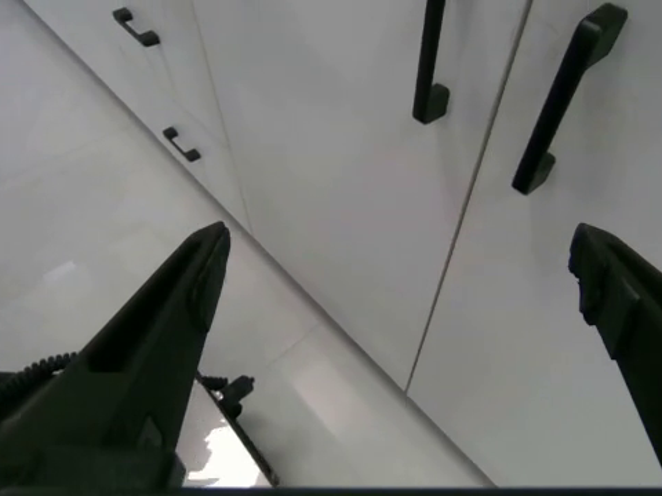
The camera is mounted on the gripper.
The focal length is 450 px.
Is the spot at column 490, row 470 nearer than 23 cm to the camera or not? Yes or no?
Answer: No
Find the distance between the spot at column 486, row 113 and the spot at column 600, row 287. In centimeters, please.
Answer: 17.5 cm
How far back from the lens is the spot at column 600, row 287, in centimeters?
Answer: 10.5 cm
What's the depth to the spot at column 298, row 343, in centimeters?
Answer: 81.3 cm
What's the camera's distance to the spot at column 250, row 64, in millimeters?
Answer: 465 mm
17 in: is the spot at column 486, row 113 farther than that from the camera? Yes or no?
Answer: No
